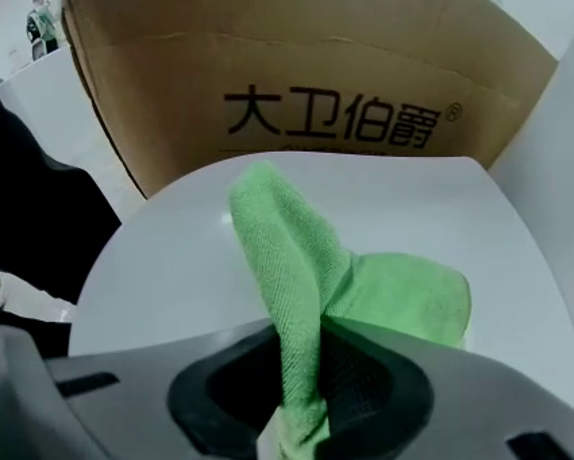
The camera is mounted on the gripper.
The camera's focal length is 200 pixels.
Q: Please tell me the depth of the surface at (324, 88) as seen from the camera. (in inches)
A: 9
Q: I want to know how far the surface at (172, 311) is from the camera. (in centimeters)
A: 13
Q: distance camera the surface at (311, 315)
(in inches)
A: 4
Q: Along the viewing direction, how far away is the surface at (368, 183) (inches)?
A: 8
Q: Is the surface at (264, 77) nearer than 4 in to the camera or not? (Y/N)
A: N
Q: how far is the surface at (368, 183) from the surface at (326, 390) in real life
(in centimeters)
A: 18
